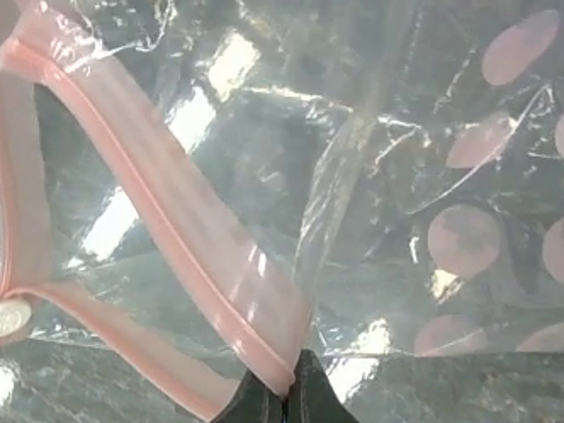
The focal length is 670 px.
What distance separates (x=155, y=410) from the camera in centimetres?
36.5

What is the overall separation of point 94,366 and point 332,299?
0.464 feet

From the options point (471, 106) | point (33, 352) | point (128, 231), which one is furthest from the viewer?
point (33, 352)

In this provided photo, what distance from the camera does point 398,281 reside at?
0.33 m

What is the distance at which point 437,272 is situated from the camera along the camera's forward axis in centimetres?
32.2

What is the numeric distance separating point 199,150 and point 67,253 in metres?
0.09

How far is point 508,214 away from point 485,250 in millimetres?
20

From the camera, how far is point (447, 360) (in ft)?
1.09

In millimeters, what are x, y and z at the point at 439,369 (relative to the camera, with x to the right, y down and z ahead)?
(81, 81, 333)

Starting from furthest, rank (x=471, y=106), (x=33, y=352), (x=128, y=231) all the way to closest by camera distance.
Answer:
(x=33, y=352) > (x=128, y=231) > (x=471, y=106)

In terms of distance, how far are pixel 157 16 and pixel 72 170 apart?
90 millimetres

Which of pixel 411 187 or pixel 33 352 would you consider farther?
pixel 33 352

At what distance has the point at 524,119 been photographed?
306mm

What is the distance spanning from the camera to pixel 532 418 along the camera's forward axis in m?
0.33

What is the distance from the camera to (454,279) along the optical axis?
1.051 feet

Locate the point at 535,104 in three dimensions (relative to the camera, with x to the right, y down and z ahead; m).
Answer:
(0.116, -0.048, 0.305)

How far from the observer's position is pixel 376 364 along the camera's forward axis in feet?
1.11

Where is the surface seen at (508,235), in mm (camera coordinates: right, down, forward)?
(107, 11, 311)

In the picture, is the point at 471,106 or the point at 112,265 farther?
the point at 112,265

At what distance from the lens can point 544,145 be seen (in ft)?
1.00

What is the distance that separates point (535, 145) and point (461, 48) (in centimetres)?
5.6

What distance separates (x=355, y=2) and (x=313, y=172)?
0.08m
